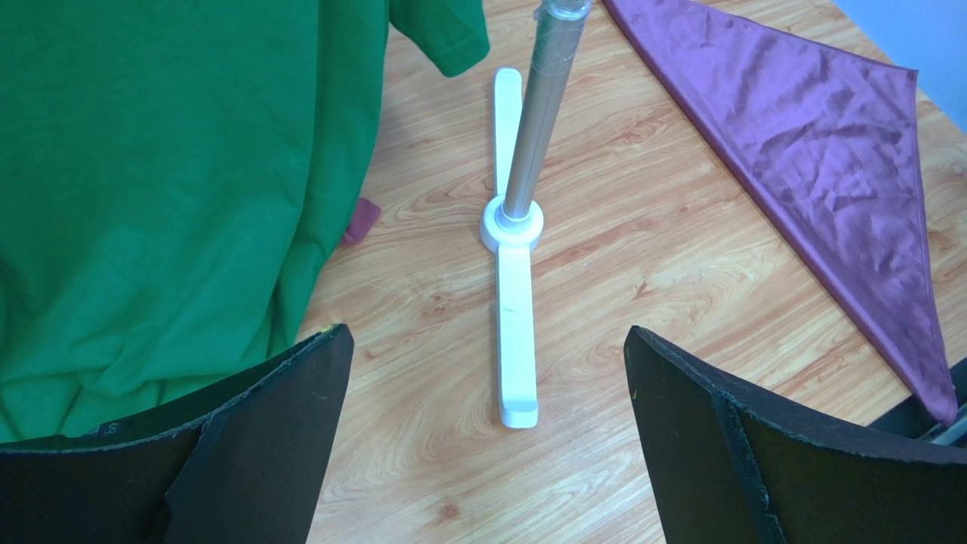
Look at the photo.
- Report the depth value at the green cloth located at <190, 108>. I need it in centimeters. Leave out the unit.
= 27
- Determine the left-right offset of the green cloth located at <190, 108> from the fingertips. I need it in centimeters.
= left 17
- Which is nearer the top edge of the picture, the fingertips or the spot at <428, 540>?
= the fingertips
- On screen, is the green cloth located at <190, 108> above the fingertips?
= yes
